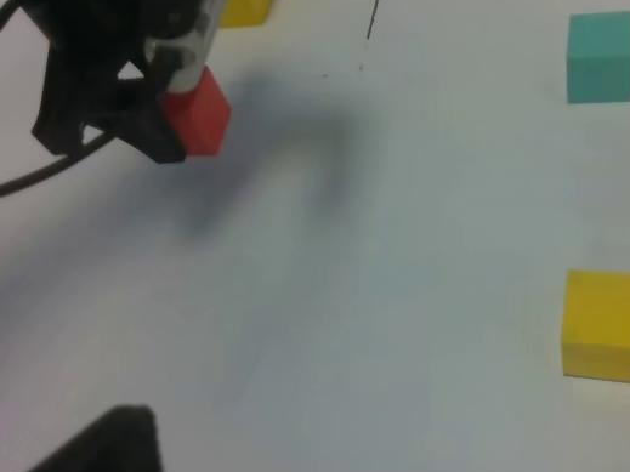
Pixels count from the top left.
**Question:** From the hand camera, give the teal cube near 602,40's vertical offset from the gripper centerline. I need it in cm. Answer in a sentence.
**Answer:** On the wrist cam picture, the teal cube near 602,40 is away from where the fingers aim, vertically, by 1.5 cm up.

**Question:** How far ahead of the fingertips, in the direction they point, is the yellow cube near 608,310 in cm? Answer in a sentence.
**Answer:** The along-axis distance from the fingertips to the yellow cube near 608,310 works out to 21.3 cm.

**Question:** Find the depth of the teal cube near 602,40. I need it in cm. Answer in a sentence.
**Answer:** The picture puts the teal cube near 602,40 at a depth of 45.5 cm.

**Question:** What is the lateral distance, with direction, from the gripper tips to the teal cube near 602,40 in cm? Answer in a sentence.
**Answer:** Relative to the jaws, the side-to-side position of the teal cube near 602,40 is 13.8 cm to the right.

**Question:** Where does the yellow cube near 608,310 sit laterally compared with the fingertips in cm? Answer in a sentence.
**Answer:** The arm's lateral step to align the jaws with the yellow cube near 608,310 is 10.8 cm to the right.

